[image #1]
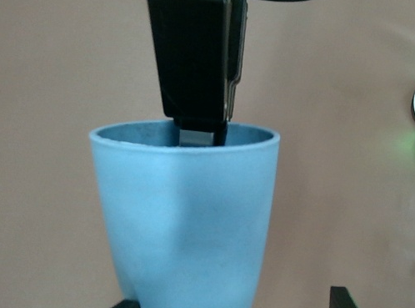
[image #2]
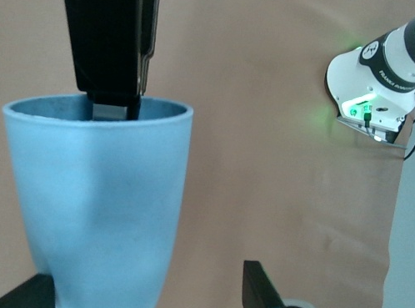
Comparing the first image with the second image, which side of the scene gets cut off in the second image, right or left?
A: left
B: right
A
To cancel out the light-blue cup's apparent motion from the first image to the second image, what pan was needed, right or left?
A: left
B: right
A
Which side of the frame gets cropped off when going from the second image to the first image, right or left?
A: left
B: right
B
